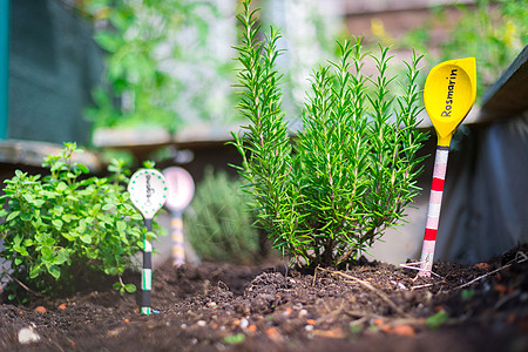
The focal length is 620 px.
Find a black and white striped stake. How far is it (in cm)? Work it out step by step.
Position in the image: (148, 205)
Edges: (146, 313), (148, 169)
Span in the image = sqrt((148 - 146)**2 + (313 - 169)**2) = 144 px
Physical span ~ 19.3 cm
Depth = focal length * physical span / span in the image = 620 * 19.3 / 144 = 83.1 cm
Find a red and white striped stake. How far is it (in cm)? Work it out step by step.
Position in the image: (445, 119)
Edges: (424, 276), (457, 60)
Span in the image = sqrt((457 - 424)**2 + (276 - 60)**2) = 219 px
Physical span ~ 26.8 cm
Depth = focal length * physical span / span in the image = 620 * 26.8 / 219 = 75.9 cm
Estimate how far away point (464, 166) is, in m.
1.11
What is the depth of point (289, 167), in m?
0.79
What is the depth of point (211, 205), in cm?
115.5
